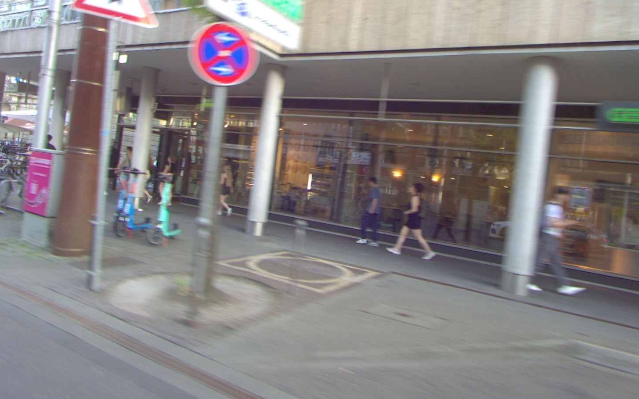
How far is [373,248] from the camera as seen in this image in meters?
10.5

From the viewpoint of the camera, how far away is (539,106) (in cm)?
688

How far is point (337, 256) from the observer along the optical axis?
8.57 meters

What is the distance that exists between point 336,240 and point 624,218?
21.2ft

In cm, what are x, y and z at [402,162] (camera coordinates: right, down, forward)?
(325, -140, 1667)

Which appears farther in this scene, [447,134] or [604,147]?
[447,134]

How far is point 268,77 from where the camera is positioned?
9795mm

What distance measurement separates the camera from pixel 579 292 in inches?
313

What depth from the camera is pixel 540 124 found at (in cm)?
689

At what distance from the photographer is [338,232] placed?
1246cm

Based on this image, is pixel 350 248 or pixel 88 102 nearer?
pixel 88 102

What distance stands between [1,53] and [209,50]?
43.2 ft

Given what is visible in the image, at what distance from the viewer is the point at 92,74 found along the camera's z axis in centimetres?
629

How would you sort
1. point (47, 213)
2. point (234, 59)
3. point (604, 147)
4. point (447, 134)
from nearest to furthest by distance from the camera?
point (234, 59) → point (47, 213) → point (604, 147) → point (447, 134)

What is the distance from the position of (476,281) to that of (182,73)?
9.22m

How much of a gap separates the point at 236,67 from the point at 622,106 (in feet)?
19.1

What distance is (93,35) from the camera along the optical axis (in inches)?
246

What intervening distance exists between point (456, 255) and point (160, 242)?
686cm

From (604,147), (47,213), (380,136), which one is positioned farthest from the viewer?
(380,136)

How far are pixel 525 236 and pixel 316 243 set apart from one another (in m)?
4.53

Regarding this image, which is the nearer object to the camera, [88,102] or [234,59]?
[234,59]

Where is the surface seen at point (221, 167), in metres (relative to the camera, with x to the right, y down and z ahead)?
(-1.13, -0.36, 5.05)

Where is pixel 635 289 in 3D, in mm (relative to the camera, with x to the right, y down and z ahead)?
(6522, 1780, 8739)
